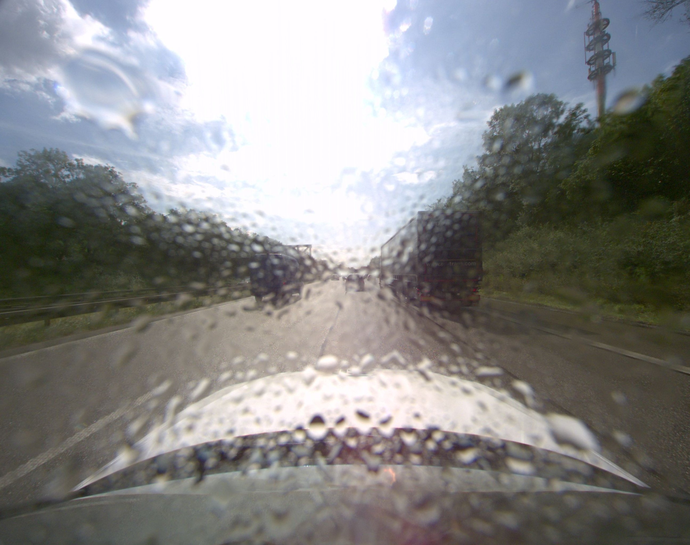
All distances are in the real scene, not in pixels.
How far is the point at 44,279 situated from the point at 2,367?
37.3 m

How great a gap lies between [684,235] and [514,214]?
19.9 m

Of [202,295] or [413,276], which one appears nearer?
[413,276]

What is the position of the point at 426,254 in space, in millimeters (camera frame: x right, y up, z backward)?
(2949, 610, -9900)

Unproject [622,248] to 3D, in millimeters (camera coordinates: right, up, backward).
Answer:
(11675, 952, -11067)

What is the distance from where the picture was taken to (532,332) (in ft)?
21.6

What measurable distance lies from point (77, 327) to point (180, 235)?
203ft

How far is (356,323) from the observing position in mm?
8269

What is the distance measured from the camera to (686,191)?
13186 mm

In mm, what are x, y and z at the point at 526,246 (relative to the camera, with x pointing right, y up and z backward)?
(12643, 1734, -18525)

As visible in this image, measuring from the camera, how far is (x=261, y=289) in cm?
1277

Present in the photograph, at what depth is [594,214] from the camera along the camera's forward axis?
17.9 meters

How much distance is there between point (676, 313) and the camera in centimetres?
888

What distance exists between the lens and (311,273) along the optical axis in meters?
56.1

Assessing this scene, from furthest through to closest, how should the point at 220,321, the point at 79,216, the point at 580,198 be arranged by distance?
the point at 79,216
the point at 580,198
the point at 220,321

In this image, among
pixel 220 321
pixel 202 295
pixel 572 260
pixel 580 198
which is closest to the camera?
pixel 220 321

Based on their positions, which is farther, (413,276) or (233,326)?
(413,276)

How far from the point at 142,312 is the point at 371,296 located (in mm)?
12316

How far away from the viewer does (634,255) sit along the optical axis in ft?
36.9

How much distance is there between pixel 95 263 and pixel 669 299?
177ft

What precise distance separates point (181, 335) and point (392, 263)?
12992 mm

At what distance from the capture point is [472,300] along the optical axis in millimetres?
9986

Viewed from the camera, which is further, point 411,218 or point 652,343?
point 411,218
